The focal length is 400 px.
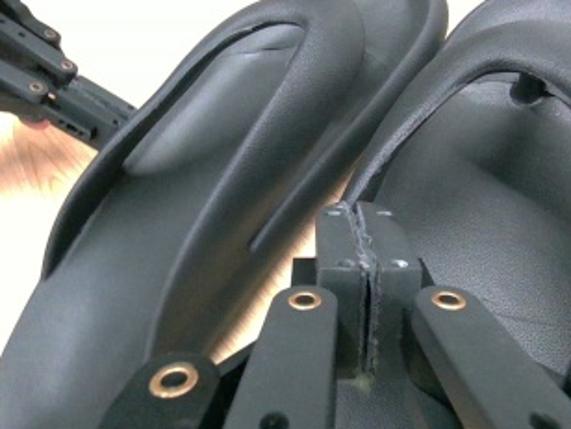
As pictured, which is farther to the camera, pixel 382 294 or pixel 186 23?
pixel 186 23

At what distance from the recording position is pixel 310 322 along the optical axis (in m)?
0.065

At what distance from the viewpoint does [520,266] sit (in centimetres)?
13.7

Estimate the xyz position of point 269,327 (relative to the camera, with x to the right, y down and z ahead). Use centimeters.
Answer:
(-0.2, 1.8, 6.5)

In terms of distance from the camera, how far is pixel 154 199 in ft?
0.600

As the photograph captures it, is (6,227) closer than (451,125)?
No

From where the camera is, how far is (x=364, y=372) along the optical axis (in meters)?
0.081

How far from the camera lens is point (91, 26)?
1.122 feet

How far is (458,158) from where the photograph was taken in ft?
0.525

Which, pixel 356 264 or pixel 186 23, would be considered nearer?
pixel 356 264

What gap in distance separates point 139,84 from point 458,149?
215 millimetres

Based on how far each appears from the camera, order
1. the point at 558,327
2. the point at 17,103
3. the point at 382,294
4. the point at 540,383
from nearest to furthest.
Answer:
the point at 540,383 → the point at 382,294 → the point at 558,327 → the point at 17,103

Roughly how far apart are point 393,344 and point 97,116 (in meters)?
0.192

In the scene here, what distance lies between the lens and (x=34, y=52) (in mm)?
211

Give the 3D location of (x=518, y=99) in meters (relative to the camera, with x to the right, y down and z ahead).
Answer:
(0.094, -0.047, 0.155)

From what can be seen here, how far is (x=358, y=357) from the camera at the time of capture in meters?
0.080

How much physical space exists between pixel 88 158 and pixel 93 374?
0.459 feet

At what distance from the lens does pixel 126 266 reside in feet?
0.591

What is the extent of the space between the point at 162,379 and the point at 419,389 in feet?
0.140

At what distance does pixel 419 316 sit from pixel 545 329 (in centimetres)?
7.9

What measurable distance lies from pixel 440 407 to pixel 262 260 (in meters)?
0.134

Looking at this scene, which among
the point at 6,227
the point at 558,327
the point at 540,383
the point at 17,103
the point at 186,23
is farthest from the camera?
the point at 186,23

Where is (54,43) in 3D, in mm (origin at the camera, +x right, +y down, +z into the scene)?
(-122, -91, 225)
